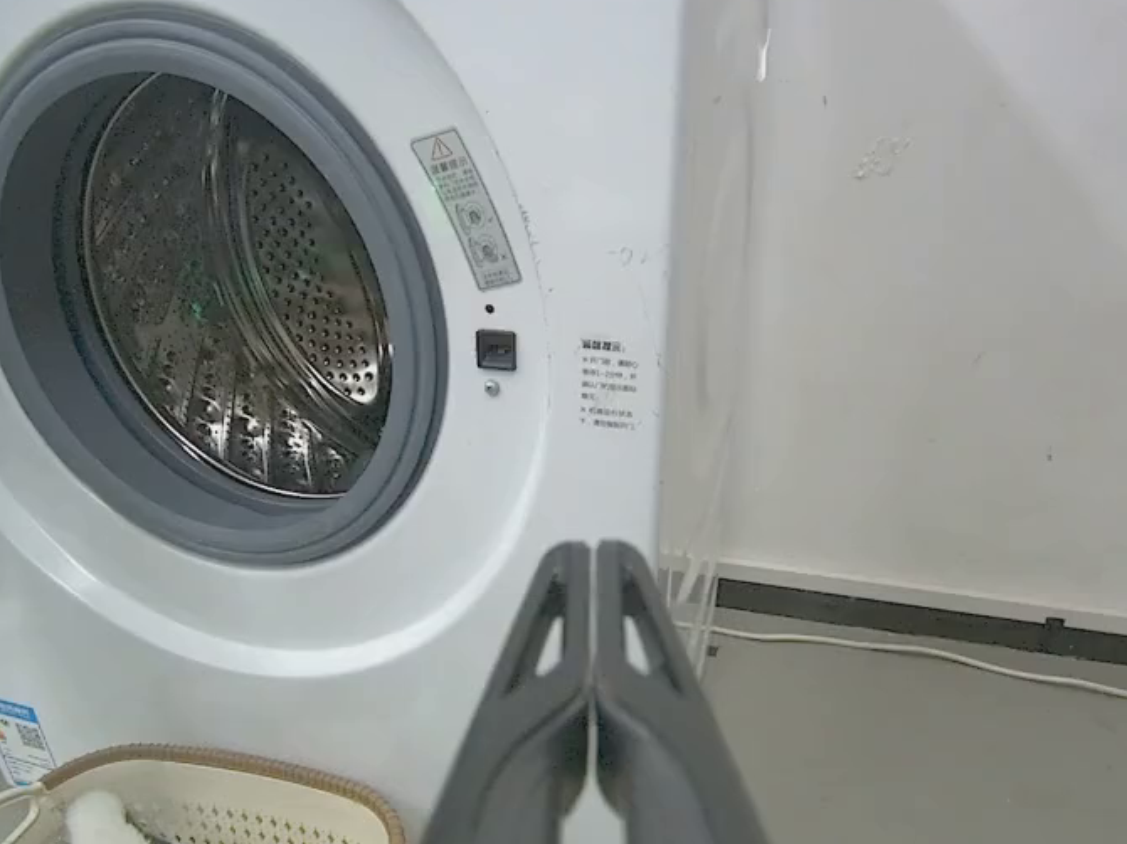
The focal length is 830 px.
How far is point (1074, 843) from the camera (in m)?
0.745
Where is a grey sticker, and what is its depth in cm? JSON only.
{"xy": [439, 150], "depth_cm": 41.5}
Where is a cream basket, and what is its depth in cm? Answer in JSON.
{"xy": [276, 814], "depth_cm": 63.3}
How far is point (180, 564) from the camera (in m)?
0.596
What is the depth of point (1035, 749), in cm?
85.6
